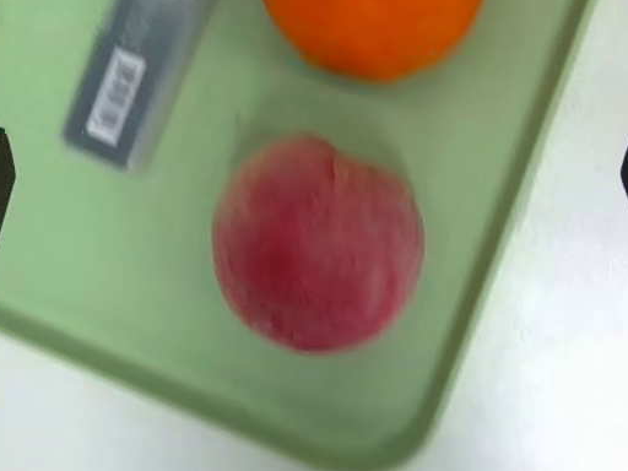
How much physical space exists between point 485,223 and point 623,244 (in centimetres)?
4.8

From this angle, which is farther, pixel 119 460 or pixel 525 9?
pixel 119 460

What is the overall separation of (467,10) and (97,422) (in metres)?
0.216

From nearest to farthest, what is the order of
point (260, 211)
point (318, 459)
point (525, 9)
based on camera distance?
point (260, 211) → point (525, 9) → point (318, 459)

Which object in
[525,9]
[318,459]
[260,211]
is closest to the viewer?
[260,211]

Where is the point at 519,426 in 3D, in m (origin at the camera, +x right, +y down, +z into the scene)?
(0.074, 0.069, 0.301)

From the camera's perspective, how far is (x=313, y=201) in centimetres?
23.7

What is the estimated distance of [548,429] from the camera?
0.982 feet

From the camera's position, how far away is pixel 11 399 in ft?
1.091

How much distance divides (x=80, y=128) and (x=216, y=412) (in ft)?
0.407

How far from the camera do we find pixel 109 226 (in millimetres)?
319

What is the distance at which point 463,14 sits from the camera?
23.9 centimetres

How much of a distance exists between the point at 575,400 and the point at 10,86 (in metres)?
0.252

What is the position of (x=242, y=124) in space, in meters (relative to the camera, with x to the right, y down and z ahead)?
(-0.029, -0.043, 0.307)

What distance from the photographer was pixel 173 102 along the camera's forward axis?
1.020 ft

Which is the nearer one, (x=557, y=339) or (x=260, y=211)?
(x=260, y=211)

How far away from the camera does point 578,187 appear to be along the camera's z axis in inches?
11.51

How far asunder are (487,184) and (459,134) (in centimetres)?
2.1

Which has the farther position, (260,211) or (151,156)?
(151,156)

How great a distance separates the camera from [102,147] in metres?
0.303

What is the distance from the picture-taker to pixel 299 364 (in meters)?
0.311

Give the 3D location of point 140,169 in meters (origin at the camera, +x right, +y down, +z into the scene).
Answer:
(-0.070, -0.026, 0.313)

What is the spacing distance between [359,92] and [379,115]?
11 millimetres
